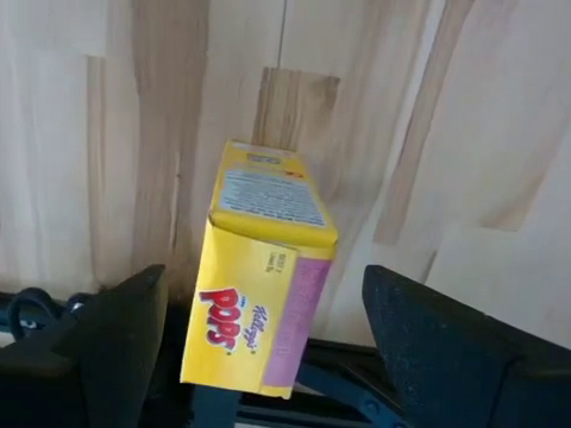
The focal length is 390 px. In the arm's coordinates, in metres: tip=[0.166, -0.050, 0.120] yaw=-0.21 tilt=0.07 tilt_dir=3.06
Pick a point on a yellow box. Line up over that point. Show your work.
Yellow box: pixel (271, 233)
Spot straight below the gripper: (270, 262)
Error right in the image ≈ 0.000 m
Error up in the image ≈ 0.009 m
Image right, in the arm's axes = (cos(yaw), sin(yaw)) = (cos(-0.21), sin(-0.21)) = (0.978, -0.208)
Image up, in the arm's axes = (-sin(yaw), cos(yaw)) = (0.208, 0.978)
Move = error right * image right + error up * image up = 0.000 * (0.978, -0.208) + 0.009 * (0.208, 0.978) = (0.002, 0.009) m
Target = tip + move = (0.166, -0.050) + (0.002, 0.009) = (0.168, -0.041) m
Distance to move = sqrt(0.002^2 + 0.009^2) = 0.009 m
Lined up to begin with (within 0.02 m)? 0.009 < 0.02, so yes
